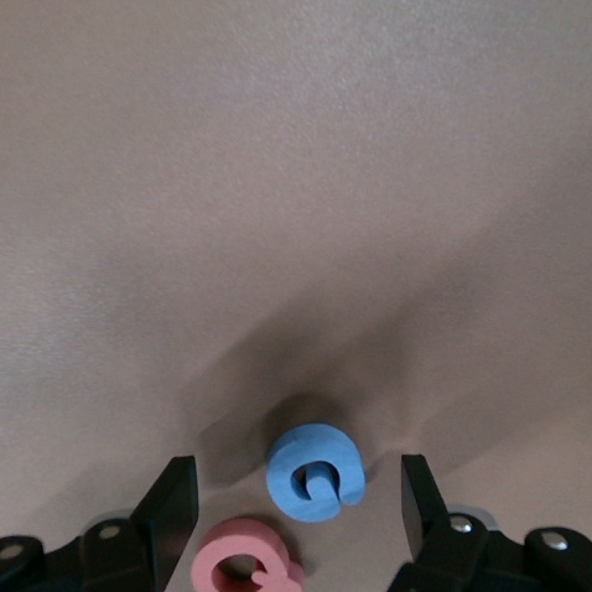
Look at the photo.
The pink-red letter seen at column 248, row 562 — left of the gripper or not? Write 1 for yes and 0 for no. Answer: 1
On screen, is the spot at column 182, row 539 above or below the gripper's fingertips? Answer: below
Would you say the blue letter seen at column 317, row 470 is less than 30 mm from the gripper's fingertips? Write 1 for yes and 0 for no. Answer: 1
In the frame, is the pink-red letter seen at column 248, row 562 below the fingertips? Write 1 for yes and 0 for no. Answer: 1
